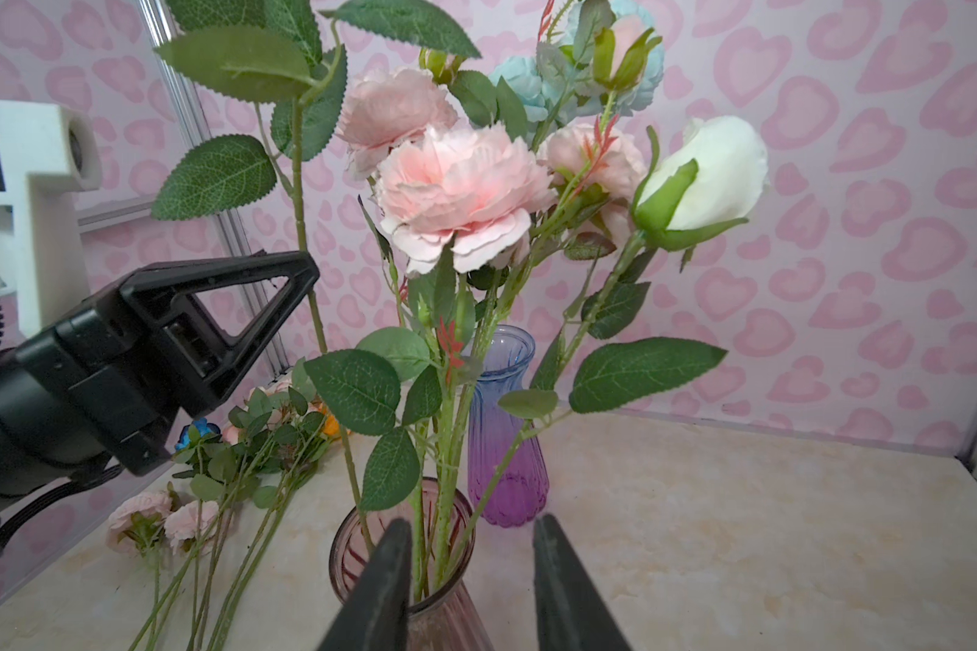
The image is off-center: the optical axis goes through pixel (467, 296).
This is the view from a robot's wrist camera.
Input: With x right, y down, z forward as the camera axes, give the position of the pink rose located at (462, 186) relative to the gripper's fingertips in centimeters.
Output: (-0.1, -9.2, 5.8)
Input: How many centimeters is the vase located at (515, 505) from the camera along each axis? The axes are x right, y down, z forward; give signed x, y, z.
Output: (5.5, 22.3, 48.7)
